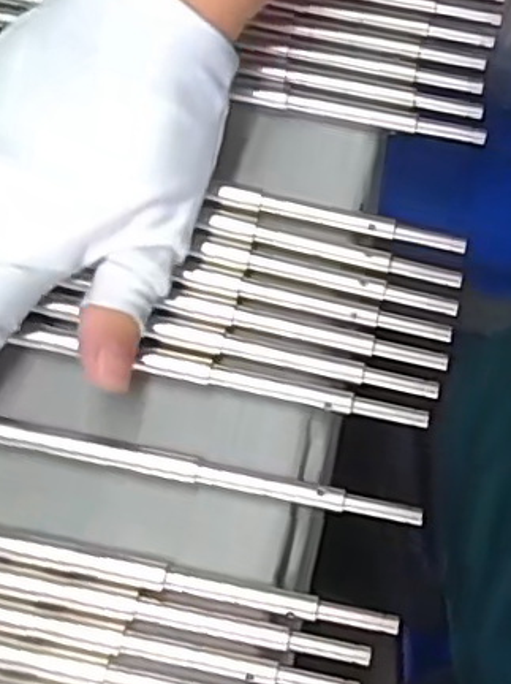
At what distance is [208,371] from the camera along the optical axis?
0.280m

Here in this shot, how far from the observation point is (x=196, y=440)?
283mm

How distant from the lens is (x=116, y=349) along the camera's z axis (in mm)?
262

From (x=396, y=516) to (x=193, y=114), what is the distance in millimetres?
136

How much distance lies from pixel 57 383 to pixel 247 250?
0.076 meters

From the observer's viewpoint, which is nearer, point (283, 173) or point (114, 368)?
point (114, 368)

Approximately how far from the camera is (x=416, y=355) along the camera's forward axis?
0.924 feet

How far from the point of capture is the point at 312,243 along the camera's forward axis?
0.293 metres

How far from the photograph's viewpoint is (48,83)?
0.872 feet

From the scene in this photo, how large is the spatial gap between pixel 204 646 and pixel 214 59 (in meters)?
0.174

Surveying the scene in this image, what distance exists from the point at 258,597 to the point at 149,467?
0.051 m

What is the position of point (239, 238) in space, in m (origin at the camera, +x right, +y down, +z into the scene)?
(-0.005, -0.034, 0.293)

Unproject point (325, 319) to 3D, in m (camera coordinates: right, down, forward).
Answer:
(0.022, -0.007, 0.286)

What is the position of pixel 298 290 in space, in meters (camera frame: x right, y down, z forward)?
(0.014, -0.017, 0.289)

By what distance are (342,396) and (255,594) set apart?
66mm

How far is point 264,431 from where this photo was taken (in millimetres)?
282

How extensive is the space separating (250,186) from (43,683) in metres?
0.173

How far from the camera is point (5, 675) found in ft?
0.822

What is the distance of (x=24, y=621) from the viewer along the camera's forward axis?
0.837ft
